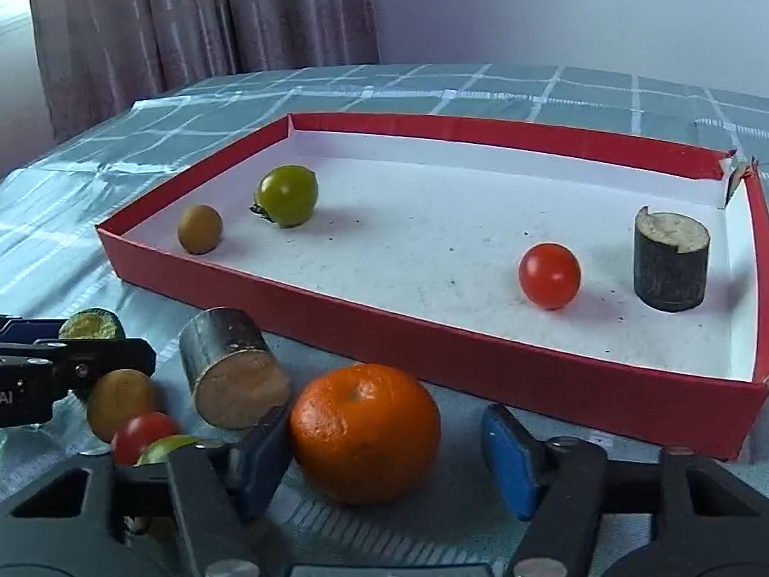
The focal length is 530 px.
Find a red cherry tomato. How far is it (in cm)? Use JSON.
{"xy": [551, 270], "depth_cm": 20.8}
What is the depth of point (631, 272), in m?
0.230
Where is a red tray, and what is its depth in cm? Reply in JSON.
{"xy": [402, 270], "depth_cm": 25.3}
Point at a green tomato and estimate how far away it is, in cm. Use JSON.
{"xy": [289, 191], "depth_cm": 28.5}
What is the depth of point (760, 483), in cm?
13.1
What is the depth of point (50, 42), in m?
0.739
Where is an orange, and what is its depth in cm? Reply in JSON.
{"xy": [363, 422], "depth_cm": 12.4}
